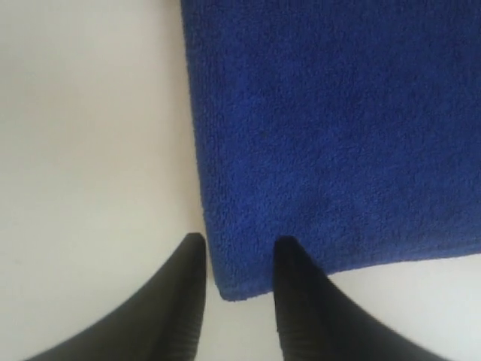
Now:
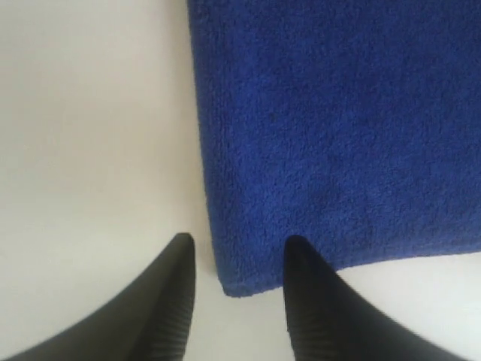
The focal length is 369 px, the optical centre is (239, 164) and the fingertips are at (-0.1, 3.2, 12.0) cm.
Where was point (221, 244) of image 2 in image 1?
[216, 252]
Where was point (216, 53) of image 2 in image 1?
[209, 80]
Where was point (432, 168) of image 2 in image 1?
[416, 178]
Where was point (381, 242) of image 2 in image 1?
[368, 248]
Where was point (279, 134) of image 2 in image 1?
[270, 149]
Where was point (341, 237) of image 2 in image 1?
[330, 244]
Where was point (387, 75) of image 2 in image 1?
[370, 92]
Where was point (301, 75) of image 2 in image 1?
[288, 96]
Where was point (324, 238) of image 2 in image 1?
[314, 245]
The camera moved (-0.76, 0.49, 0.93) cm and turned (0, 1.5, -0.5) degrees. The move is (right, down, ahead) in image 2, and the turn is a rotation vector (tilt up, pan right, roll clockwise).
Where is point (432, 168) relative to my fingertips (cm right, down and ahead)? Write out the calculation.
In image 1: (416, 178)
Lens distortion: small
With the camera's turn undone = (416, 178) rotated by (0, -1.5, 0.5) degrees = (404, 179)
Parallax in x = 404 - 432 = -28 px
Pixels from centre = 404 - 239 = 165 px
Depth = (focal length * move right - pixels from centre * move ahead) / parallax = (369 * (-0.76) - 165 * 0.93) / (-28) = (-280.44 - 153.45) / (-28) = -433.89 / (-28) = 15.5 cm
Right of the camera = (x - centre x) * depth / focal length = (432 - 239) * 15.5 / 369 = 8.1 cm
Down from the camera = (y - centre y) * depth / focal length = (168 - 164) * 15.5 / 369 = 0.2 cm
Offset = (right, down, depth) - fingertips = (8.1, 0.2, 15.5) - (-0.1, 3.2, 12.0) = (8.2, -3.0, 3.5) cm
Between the fingers? no
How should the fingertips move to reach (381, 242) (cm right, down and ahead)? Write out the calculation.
In image 1: (368, 248)
Lens distortion: small
With the camera's turn undone = (368, 248) rotated by (0, -1.5, 0.5) degrees = (357, 248)
Parallax in x = 357 - 381 = -24 px
Pixels from centre = 357 - 239 = 118 px
Depth = (focal length * move right - pixels from centre * move ahead) / parallax = (369 * (-0.76) - 118 * 0.93) / (-24) = (-280.44 - 109.74) / (-24) = -390.18 / (-24) = 16.3 cm
Right of the camera = (x - centre x) * depth / focal length = (381 - 239) * 16.3 / 369 = 6.3 cm
Down from the camera = (y - centre y) * depth / focal length = (242 - 164) * 16.3 / 369 = 3.4 cm
Offset = (right, down, depth) - fingertips = (6.3, 3.4, 16.3) - (-0.1, 3.2, 12.0) = (6.4, 0.2, 4.3) cm
Between the fingers? no
